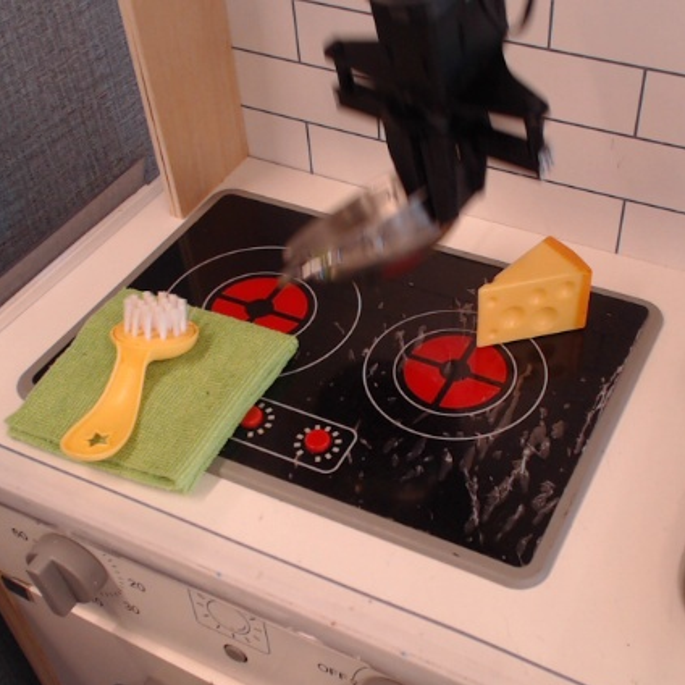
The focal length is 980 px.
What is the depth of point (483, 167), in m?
0.423
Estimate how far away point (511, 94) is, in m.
0.373
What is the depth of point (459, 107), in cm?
37.4
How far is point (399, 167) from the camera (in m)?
0.419
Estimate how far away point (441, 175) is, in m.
0.405
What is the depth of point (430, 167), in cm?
42.6
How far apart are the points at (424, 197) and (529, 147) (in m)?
0.067
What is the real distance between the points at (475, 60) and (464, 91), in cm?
1.5
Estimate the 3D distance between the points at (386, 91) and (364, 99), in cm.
1.0
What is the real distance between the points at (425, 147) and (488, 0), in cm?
7.0
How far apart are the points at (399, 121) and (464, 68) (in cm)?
3.7
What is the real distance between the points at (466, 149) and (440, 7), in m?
0.064
